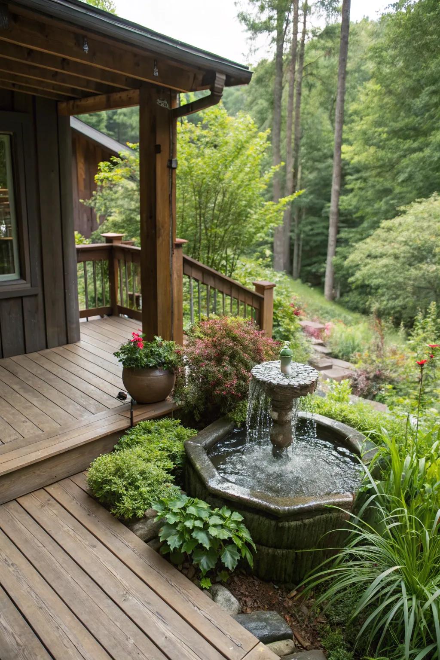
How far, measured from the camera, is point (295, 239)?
62.0 ft

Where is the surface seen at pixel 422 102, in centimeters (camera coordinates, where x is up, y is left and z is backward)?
(586, -519, -1262)

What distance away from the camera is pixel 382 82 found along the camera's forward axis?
13680 mm

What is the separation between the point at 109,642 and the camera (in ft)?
7.11

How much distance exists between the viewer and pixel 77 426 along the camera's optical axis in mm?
3592

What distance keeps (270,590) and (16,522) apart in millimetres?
1542

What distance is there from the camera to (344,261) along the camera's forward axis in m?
15.9

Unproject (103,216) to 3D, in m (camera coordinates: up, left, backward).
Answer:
(2.56, 2.63, -11.11)

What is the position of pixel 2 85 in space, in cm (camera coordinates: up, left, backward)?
(215, 191, -431)

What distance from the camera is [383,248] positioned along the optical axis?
11.4 m

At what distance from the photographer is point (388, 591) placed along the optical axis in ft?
8.01

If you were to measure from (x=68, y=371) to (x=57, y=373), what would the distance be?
0.33 feet

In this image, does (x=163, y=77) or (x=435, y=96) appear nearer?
(x=163, y=77)

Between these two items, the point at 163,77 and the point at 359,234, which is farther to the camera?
the point at 359,234

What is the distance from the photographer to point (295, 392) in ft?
10.4

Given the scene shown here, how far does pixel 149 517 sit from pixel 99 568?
18.8 inches

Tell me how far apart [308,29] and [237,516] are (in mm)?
17562

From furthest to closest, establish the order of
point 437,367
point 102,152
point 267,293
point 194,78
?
point 102,152 → point 437,367 → point 267,293 → point 194,78

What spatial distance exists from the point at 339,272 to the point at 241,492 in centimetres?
1378

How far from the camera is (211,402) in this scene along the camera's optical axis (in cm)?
406

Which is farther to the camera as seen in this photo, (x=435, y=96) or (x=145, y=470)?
(x=435, y=96)

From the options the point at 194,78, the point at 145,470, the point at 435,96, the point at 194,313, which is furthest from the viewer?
the point at 435,96

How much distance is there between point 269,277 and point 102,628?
7121 mm
